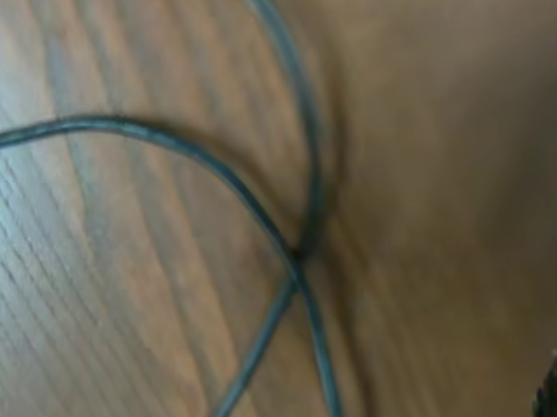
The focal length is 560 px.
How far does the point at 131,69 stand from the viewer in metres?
0.176

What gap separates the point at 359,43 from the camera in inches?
7.40

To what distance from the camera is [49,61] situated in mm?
171

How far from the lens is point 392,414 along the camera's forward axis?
21.0 cm

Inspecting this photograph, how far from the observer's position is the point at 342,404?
0.675 ft

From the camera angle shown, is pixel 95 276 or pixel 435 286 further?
pixel 435 286

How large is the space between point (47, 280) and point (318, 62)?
0.115m

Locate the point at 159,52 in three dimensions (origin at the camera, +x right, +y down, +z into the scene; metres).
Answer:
(-0.038, -0.050, 0.177)

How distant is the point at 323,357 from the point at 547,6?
5.72 inches

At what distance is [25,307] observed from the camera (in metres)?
0.180

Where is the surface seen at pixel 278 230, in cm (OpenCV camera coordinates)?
(0.0, 0.7, 19.2)

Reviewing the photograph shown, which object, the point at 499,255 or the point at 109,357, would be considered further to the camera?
the point at 499,255

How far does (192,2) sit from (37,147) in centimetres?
6.7

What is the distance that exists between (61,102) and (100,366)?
8.9 cm

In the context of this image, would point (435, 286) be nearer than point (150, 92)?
No

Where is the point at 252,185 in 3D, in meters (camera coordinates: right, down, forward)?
(-0.009, -0.008, 0.188)

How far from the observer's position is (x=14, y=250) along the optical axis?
177 millimetres

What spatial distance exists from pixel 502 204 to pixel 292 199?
0.077 meters

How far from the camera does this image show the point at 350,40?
0.187 meters

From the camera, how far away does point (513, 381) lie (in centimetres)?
21.7

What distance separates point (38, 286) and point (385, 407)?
0.131 metres
